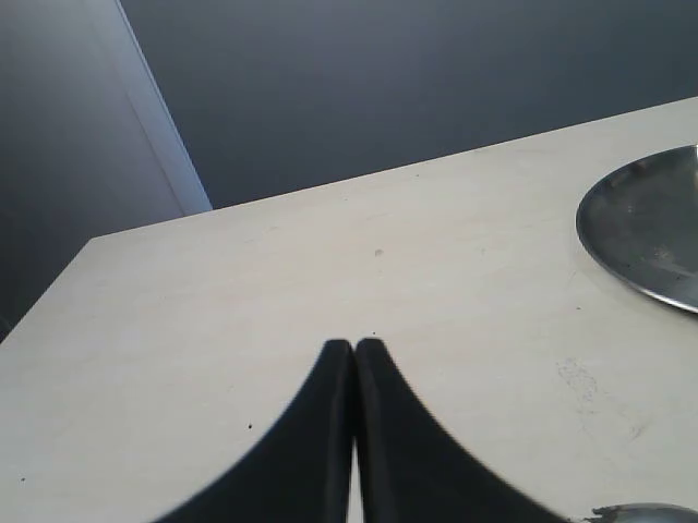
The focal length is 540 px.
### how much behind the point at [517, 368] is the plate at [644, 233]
By about 3.4 inches.

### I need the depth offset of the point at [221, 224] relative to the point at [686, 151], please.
7.2 inches more distance.

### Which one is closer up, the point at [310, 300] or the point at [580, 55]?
The point at [310, 300] is closer.

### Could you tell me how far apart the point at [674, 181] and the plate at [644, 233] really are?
Looks like 3.2 inches.

